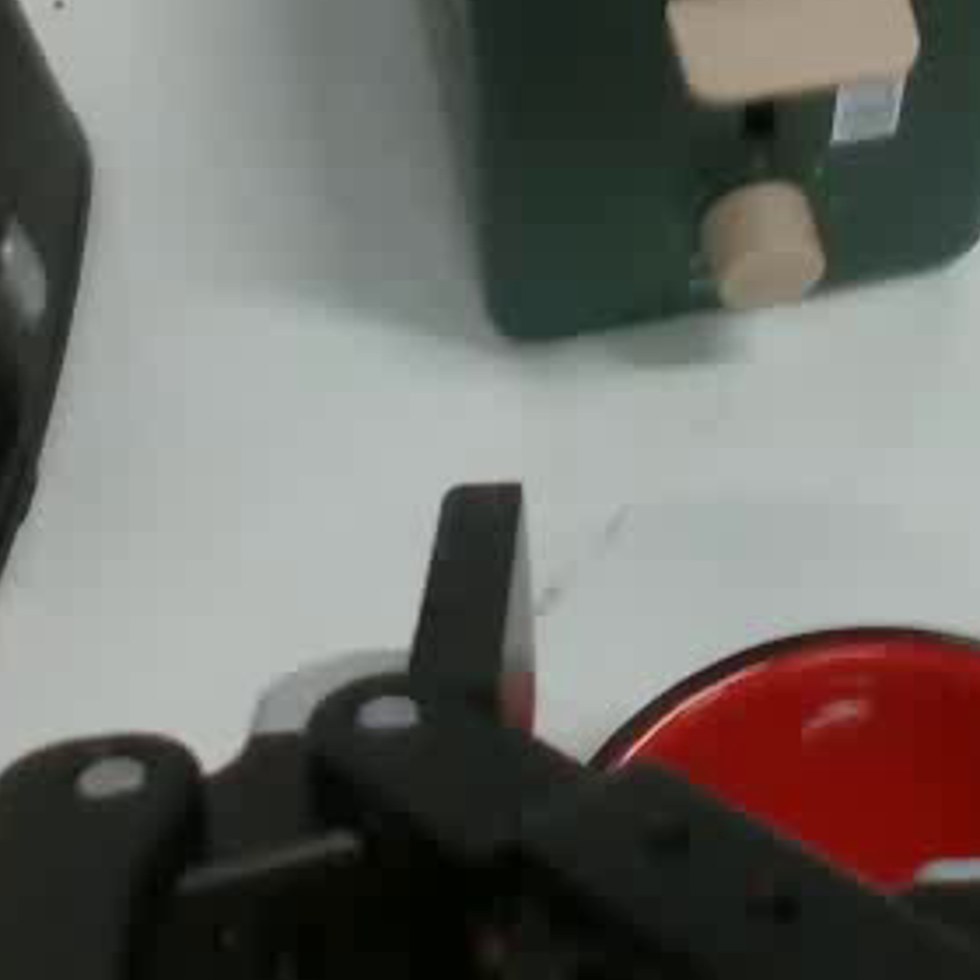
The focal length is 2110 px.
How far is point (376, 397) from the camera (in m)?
0.550
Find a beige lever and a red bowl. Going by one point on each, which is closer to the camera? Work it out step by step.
Beige lever: pixel (792, 36), depth ~ 43.1 cm
Red bowl: pixel (894, 750), depth ~ 48.6 cm
Comparison: 43.1 < 48.6
Closer: beige lever
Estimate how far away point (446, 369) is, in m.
0.555
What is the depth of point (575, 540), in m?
0.530
